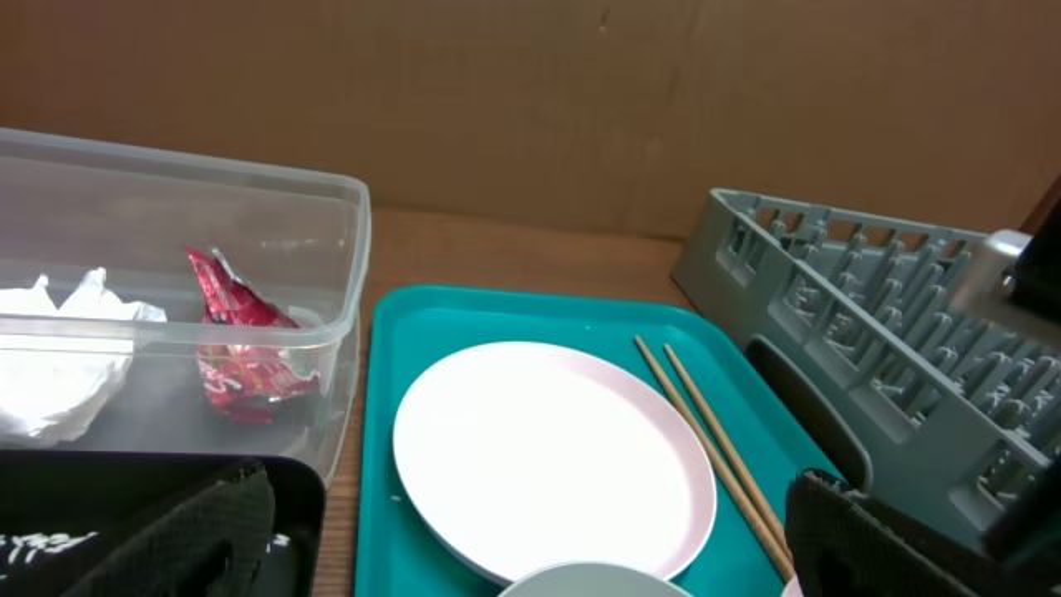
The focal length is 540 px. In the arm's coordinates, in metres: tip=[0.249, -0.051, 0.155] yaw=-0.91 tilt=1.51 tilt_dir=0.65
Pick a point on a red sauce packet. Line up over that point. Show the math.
Red sauce packet: pixel (256, 378)
Going straight down, the gripper lands: below the picture
Error right in the picture ≈ -0.098 m
Error up in the picture ≈ 0.113 m
Picture right, in the arm's axes = (cos(yaw), sin(yaw)) = (cos(-0.91), sin(-0.91)) = (0.614, -0.790)
Picture up, in the arm's axes = (-sin(yaw), cos(yaw)) = (0.790, 0.614)
Move = error right × picture right + error up × picture up = -0.098 × (0.614, -0.790) + 0.113 × (0.790, 0.614) = (0.029, 0.147) m
Target = tip + move = (0.249, -0.051) + (0.029, 0.147) = (0.278, 0.096) m
Distance to move = √(0.029² + 0.147²) = 0.150 m
Lined up to begin with (within 0.02 m)? 0.150 ≥ 0.02, so no
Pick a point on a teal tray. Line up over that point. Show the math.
Teal tray: pixel (436, 320)
Going straight down, the gripper lands: below the picture
Error right in the picture ≈ -0.039 m
Error up in the picture ≈ 0.294 m
Picture right, in the arm's axes = (cos(yaw), sin(yaw)) = (cos(-0.91), sin(-0.91)) = (0.614, -0.790)
Picture up, in the arm's axes = (-sin(yaw), cos(yaw)) = (0.790, 0.614)
Move = error right × picture right + error up × picture up = -0.039 × (0.614, -0.790) + 0.294 × (0.790, 0.614) = (0.208, 0.211) m
Target = tip + move = (0.249, -0.051) + (0.208, 0.211) = (0.457, 0.160) m
Distance to move = √(0.208² + 0.211²) = 0.296 m
Lined up to begin with (within 0.02 m)? 0.296 ≥ 0.02, so no
